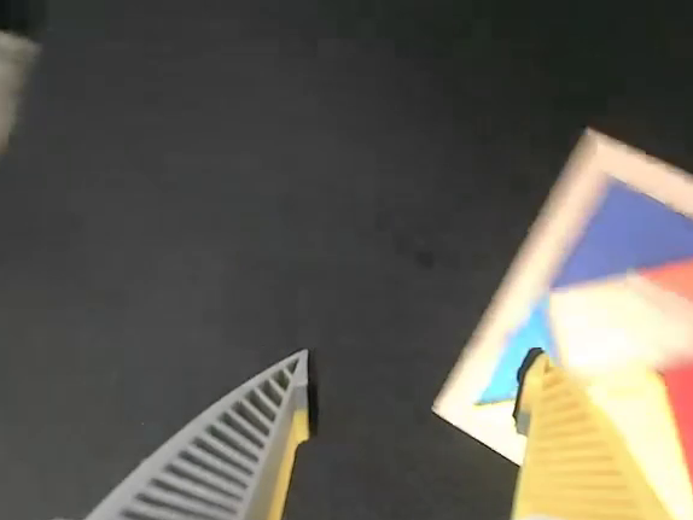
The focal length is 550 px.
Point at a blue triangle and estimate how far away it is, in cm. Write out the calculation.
Pixel: (634, 232)
Edge pixels: (626, 184), (644, 267)
Apparent size = √((644 - 626)² + (267 - 184)²) = 85 px
True size ≈ 3.1 cm
Distance from the camera = focal length · true size / apparent size = 550 · 3.1 / 85 = 20.1 cm
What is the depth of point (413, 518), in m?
0.235
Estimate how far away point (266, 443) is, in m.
0.097
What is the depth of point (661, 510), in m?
0.082
